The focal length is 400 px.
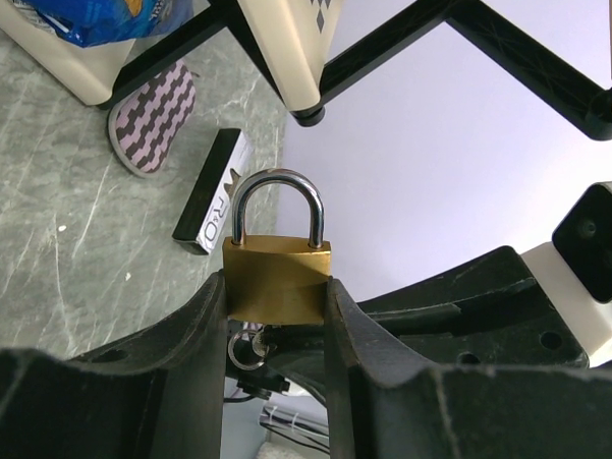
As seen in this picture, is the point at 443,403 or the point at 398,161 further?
the point at 398,161

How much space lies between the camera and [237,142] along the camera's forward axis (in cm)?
57.6

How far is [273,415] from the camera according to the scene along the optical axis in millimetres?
905

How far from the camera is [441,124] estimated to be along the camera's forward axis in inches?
30.34

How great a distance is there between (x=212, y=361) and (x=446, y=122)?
76.5 cm

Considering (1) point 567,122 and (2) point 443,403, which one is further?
(1) point 567,122

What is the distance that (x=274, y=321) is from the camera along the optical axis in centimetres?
14.3

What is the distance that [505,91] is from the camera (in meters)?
0.730

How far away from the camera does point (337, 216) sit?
851 millimetres

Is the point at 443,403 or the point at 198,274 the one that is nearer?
the point at 443,403

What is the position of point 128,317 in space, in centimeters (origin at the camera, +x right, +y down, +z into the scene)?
(-21.0, 10.4, 46.5)

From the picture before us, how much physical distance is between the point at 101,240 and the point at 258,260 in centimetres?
34.2

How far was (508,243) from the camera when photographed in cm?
74.6

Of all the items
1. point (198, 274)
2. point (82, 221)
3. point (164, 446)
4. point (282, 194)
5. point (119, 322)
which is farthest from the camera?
point (282, 194)

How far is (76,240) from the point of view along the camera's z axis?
38.3 centimetres

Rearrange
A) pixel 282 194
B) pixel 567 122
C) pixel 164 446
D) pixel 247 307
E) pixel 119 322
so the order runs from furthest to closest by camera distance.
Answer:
pixel 282 194, pixel 567 122, pixel 119 322, pixel 247 307, pixel 164 446

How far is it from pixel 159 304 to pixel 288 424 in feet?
1.735

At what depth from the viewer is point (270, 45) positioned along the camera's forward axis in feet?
0.803

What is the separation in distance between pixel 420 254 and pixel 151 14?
635mm

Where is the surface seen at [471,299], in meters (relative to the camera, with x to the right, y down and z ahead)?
(0.074, 0.031, 0.178)

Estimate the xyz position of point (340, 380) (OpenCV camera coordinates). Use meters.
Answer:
(0.008, 0.033, 0.087)

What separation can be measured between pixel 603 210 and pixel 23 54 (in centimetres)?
40.5

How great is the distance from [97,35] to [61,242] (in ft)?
0.632
